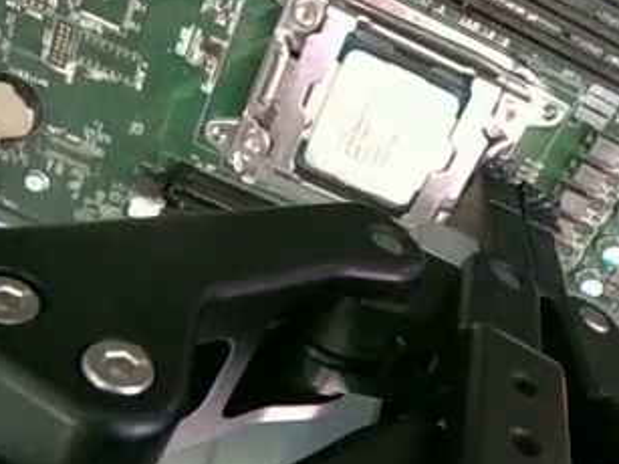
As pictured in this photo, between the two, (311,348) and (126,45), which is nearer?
(311,348)

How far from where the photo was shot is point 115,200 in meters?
0.30

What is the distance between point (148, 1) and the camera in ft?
0.85

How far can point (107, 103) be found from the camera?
27.9cm

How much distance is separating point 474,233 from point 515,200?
0.02m

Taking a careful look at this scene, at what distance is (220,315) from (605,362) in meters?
0.05

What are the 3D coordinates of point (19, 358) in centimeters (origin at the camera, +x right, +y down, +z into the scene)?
(-2.4, 1.1, 7.2)

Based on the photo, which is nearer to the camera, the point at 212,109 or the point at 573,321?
the point at 573,321

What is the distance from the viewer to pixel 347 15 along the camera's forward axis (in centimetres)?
24.4

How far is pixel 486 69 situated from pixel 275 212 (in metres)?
0.16

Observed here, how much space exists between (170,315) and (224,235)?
1.8 centimetres

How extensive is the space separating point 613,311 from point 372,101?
0.393 ft

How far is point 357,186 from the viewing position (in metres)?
0.27

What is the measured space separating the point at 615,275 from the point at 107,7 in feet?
0.63

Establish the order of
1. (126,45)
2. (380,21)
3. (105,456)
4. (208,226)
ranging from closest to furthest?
1. (105,456)
2. (208,226)
3. (380,21)
4. (126,45)

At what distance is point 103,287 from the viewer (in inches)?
3.29

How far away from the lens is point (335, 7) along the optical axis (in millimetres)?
244

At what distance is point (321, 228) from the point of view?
0.355ft

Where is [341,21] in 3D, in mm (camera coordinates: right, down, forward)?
(10, -63, 244)

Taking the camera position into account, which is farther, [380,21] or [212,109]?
[212,109]

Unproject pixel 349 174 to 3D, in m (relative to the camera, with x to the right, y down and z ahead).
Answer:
(0.014, -0.019, 0.267)

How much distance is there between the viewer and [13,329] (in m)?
0.07

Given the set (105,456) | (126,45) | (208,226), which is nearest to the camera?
(105,456)
